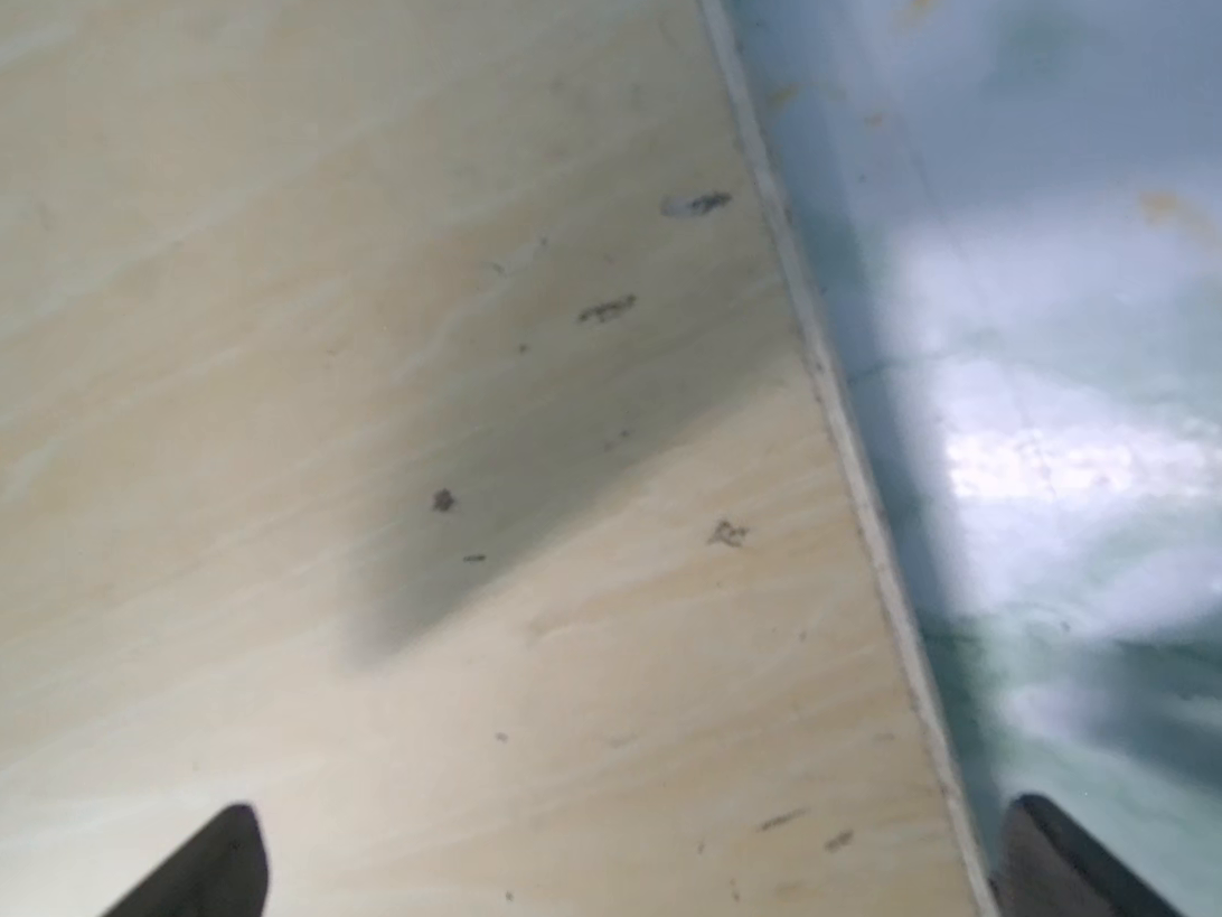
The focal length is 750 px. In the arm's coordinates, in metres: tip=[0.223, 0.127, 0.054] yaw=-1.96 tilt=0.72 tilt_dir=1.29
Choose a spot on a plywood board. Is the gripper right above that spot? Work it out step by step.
Plywood board: at (154, 386)
Going straight down, the gripper lands at: (668, 782)
Error right in the picture: about -0.089 m
Error up in the picture: about 0.034 m
Picture right, in the arm's axes = (cos(yaw), sin(yaw)) = (cos(-1.96), sin(-1.96)) = (-0.379, -0.925)
Picture up, in the arm's axes = (-sin(yaw), cos(yaw)) = (0.925, -0.379)
Move = error right * picture right + error up * picture up = -0.089 * (-0.379, -0.925) + 0.034 * (0.925, -0.379) = (0.065, 0.069) m
Goal = tip + move = (0.223, 0.127) + (0.065, 0.069) = (0.288, 0.196) m
Length of the move = sqrt(0.065^2 + 0.069^2) = 0.095 m
Lined up (within 0.02 m)? 0.095 >= 0.02, so no
